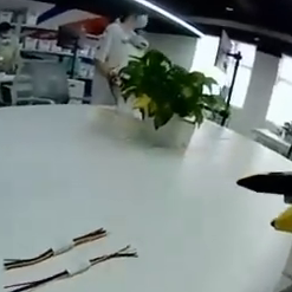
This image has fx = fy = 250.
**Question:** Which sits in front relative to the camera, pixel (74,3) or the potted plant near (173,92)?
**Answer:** The potted plant near (173,92) is in front.

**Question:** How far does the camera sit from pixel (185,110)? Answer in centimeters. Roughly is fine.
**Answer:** About 85 cm from the camera.

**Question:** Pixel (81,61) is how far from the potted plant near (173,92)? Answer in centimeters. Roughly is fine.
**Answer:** About 551 cm.

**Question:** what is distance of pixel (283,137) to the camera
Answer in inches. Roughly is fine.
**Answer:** Around 161 in.

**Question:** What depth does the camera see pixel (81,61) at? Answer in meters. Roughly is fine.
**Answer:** The camera is 5.75 m from pixel (81,61).

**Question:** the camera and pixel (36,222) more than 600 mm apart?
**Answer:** No

